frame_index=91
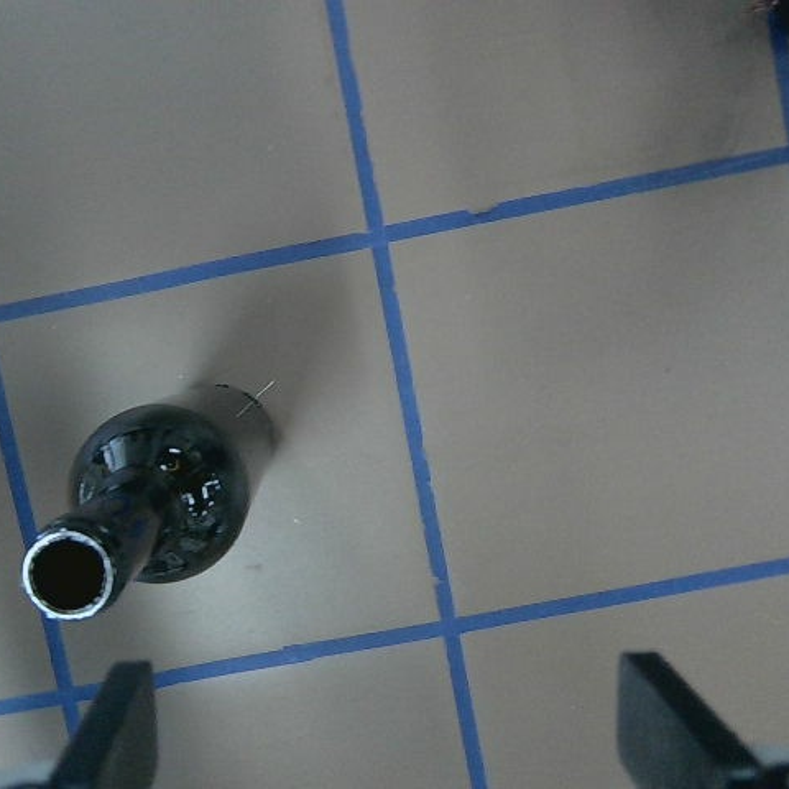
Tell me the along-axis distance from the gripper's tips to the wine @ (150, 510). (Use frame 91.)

10.1 centimetres

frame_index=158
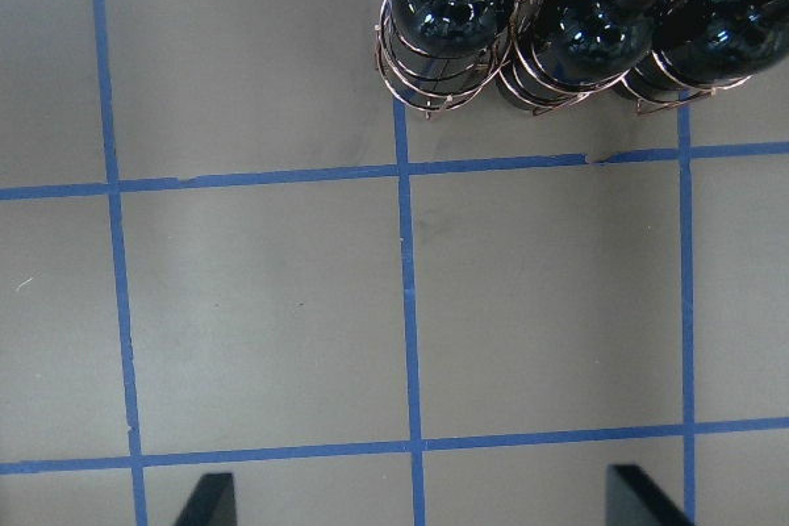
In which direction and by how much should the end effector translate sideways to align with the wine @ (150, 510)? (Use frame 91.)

7.2 centimetres left

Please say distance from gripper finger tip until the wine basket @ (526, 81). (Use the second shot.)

33.5 centimetres

